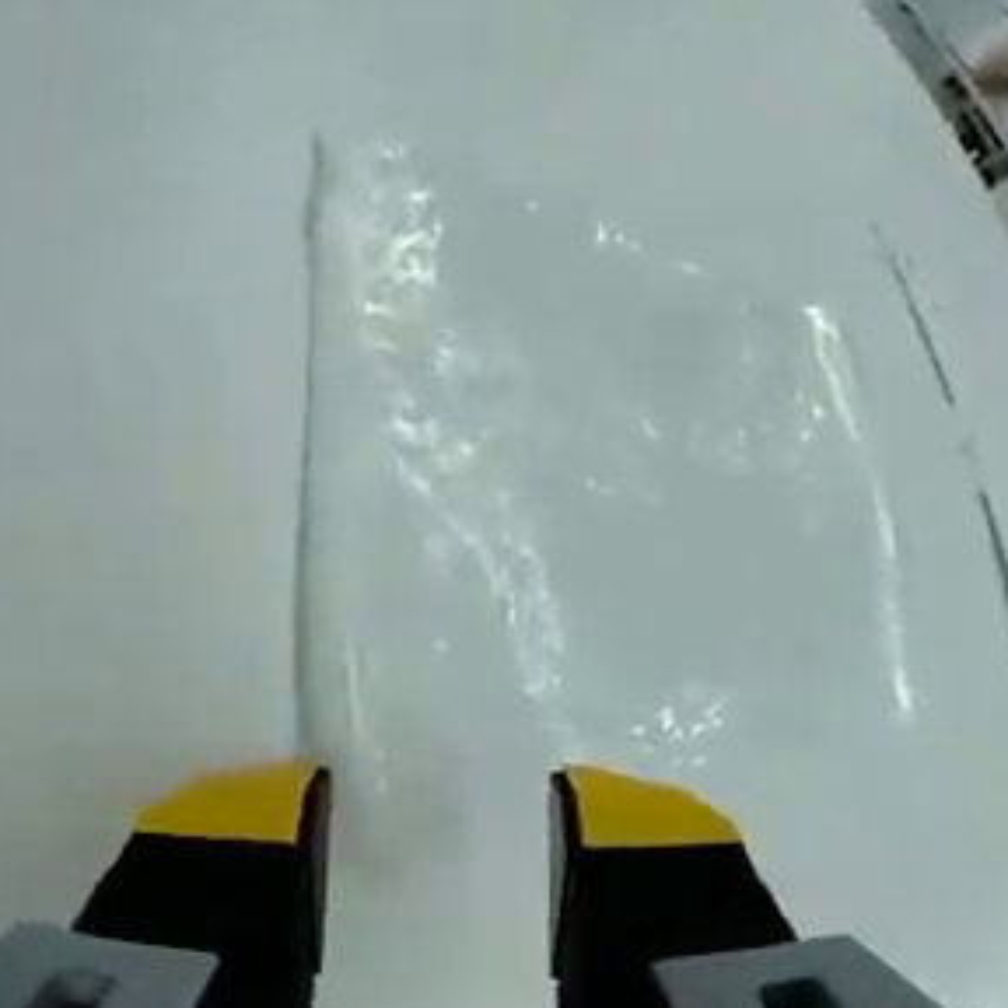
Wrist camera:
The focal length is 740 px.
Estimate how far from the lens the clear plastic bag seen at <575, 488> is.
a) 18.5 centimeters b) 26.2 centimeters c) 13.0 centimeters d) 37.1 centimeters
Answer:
a
